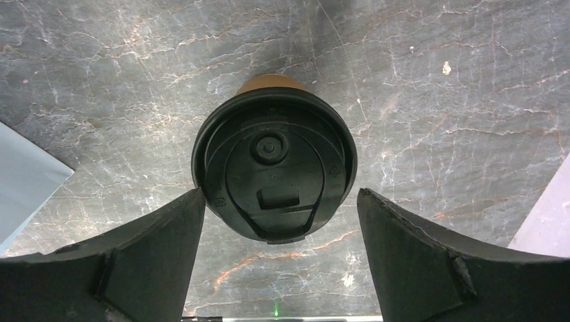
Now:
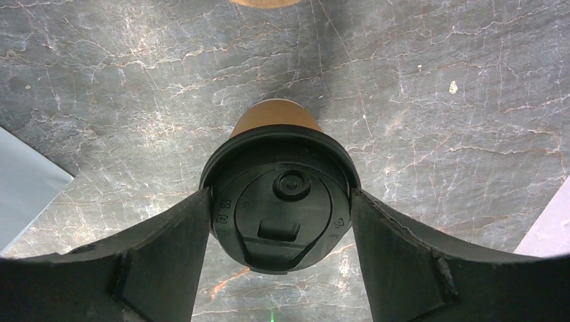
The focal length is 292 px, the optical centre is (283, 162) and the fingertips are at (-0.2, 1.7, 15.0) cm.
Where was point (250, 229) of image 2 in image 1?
[251, 204]
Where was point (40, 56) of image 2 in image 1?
[36, 49]
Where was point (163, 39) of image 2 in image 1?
[155, 28]
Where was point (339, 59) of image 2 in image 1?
[330, 43]
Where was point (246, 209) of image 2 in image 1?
[238, 185]
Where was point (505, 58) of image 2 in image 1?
[497, 36]
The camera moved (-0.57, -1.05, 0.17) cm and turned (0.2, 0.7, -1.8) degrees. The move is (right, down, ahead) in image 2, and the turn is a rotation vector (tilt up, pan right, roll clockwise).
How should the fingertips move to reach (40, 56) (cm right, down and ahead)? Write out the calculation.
Same point in image 1: (36, 49)
Lens distortion: small
Without the rotation = (36, 49) rotated by (-0.2, -0.7, 1.8) degrees = (34, 41)
Shift in y = 41 - 56 = -15 px
Pixels from centre = 41 - 162 = -121 px
Depth = (focal length × move down - pixels from centre × move ahead) / shift = (292 × (-1.05) - (-121) × 0.17) / (-15) = (-306.6 - (-20.57)) / (-15) = -286.03 / (-15) = 19.1 cm
Right of the camera ≈ -16.1 cm
Down from the camera ≈ -7.0 cm
Offset = (right, down, depth) - fingertips = (-16.1, -7.0, 19.1) - (-0.2, 1.7, 15.0) = (-15.9, -8.7, 4.1) cm
Between the fingers? no
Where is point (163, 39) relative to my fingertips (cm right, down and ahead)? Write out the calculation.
Same point in image 1: (155, 28)
Lens distortion: small
Without the rotation = (155, 28) rotated by (-0.2, -0.7, 1.8) degrees = (155, 24)
Shift in y = 24 - 39 = -15 px
Pixels from centre = 24 - 162 = -138 px
Depth = (focal length × move down - pixels from centre × move ahead) / shift = (292 × (-1.05) - (-138) × 0.17) / (-15) = (-306.6 - (-23.46)) / (-15) = -283.14 / (-15) = 18.9 cm
Right of the camera ≈ -7.9 cm
Down from the camera ≈ -8.1 cm
Offset = (right, down, depth) - fingertips = (-7.9, -8.1, 18.9) - (-0.2, 1.7, 15.0) = (-7.7, -9.8, 3.9) cm
Between the fingers? no
